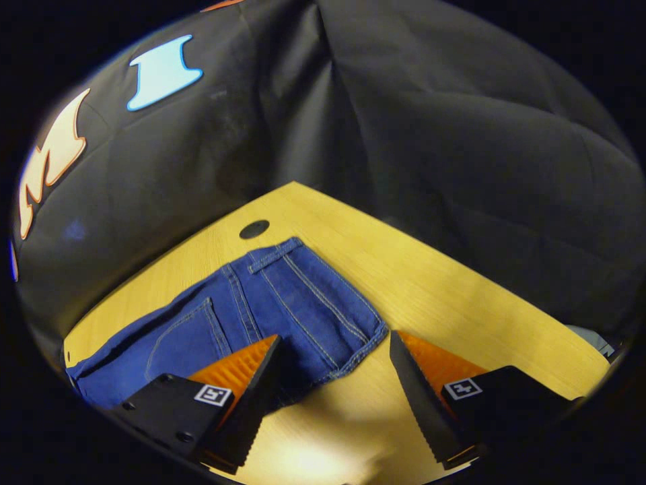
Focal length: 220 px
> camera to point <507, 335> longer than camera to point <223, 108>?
No
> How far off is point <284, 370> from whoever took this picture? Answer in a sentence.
Point <284, 370> sits about 13.1 centimetres away.
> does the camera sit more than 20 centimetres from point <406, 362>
No
